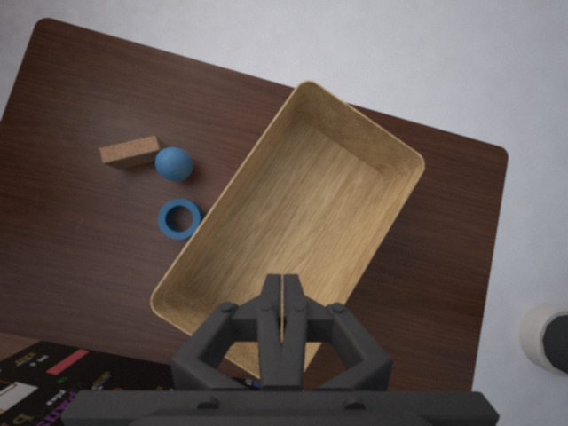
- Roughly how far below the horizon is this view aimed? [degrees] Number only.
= 84
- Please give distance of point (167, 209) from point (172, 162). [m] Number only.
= 0.055
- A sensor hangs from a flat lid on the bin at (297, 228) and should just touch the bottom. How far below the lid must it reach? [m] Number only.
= 0.076
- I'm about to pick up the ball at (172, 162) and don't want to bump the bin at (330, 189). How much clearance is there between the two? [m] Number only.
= 0.060
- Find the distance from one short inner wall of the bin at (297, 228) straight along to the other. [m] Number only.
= 0.265
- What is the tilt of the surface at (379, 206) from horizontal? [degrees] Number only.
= 90
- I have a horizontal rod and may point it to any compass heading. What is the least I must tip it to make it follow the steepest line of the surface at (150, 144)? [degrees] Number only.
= 0
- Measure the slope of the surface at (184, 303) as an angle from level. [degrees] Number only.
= 90
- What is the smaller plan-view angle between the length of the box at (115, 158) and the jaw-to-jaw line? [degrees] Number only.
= 16
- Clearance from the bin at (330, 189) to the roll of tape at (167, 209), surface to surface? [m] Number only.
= 0.015
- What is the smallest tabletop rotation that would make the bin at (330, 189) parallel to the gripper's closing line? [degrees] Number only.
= 57
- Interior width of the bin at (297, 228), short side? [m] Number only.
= 0.153
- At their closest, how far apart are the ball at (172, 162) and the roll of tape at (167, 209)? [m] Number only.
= 0.021
